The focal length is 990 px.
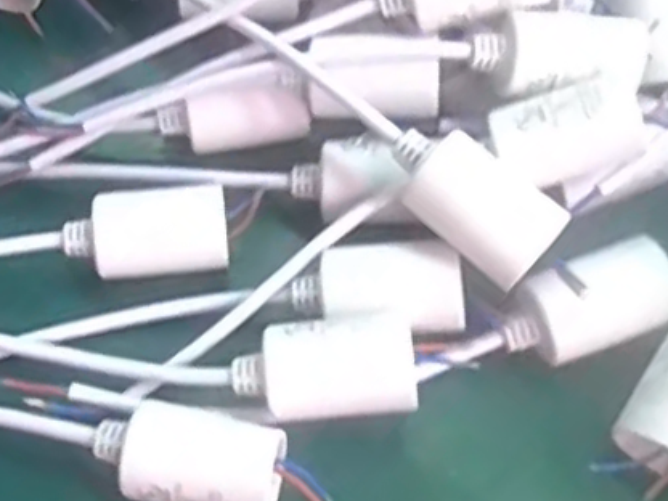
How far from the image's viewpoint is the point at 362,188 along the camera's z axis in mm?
324

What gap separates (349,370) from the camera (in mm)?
291

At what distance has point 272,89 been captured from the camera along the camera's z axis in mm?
340

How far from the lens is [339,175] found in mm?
325

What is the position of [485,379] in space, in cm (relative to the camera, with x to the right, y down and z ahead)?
(4.6, 3.9, 31.3)

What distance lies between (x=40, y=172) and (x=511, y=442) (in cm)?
17.9

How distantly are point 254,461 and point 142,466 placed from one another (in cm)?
3.2

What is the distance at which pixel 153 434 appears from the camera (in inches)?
10.93

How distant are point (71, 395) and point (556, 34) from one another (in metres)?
0.187

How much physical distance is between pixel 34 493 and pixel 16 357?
0.143ft

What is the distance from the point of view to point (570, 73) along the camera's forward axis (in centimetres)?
31.2

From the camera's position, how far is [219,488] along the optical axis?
27.4cm

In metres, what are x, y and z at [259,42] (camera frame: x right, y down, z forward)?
(-0.026, -0.070, 0.328)

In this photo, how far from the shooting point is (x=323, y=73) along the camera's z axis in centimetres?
32.2

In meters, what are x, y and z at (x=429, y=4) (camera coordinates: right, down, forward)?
(0.030, -0.079, 0.316)

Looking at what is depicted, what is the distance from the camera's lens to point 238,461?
275 millimetres
